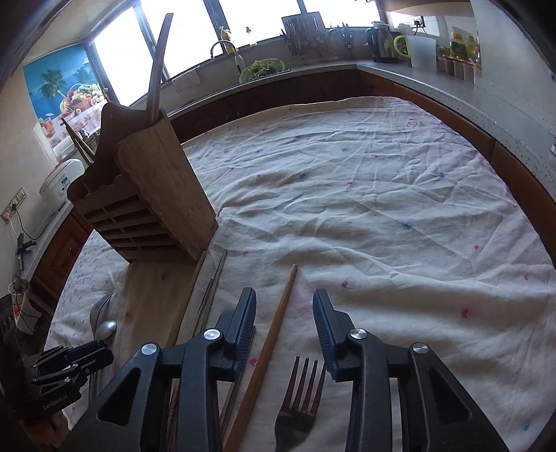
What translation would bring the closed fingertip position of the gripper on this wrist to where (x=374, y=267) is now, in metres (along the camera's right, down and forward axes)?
(0.068, -0.015, 0.020)

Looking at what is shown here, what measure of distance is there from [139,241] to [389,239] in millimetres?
238

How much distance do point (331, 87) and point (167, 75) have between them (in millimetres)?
1544

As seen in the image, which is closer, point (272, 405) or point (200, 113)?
point (272, 405)

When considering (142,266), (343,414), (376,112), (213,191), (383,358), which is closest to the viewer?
(383,358)

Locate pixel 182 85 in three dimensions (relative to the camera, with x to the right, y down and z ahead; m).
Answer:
(-0.805, -1.229, 1.251)

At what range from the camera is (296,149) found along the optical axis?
0.302 meters

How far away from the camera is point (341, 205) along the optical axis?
0.658 feet

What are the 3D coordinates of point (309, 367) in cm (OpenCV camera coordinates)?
(1.7, 8.2, 11.7)

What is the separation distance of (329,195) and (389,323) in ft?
0.457

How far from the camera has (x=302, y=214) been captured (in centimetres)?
20.8

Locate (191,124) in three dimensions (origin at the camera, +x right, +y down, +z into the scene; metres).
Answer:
(-0.537, -0.675, 1.059)

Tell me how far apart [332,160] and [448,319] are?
8.80 inches

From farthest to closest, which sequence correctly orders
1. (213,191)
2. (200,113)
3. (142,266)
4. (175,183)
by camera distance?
1. (200,113)
2. (213,191)
3. (142,266)
4. (175,183)

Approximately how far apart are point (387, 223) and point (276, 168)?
0.547 ft

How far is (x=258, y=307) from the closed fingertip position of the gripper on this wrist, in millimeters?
37

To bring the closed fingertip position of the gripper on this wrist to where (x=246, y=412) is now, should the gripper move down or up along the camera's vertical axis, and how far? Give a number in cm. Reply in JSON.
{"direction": "down", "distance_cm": 7.7}

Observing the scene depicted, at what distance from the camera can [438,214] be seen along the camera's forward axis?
16.0 cm

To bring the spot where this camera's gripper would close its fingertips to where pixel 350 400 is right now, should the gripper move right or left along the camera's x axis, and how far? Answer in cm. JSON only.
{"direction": "right", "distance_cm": 3.9}

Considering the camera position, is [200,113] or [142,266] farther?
[200,113]

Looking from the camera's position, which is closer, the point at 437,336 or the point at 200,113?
the point at 437,336

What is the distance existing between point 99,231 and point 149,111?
0.163 meters

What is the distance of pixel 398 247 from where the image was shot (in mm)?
154

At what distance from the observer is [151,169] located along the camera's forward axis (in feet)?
0.454

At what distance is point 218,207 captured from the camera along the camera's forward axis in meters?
0.253

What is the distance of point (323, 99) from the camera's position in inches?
37.17

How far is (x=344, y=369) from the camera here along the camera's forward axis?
6.5 cm
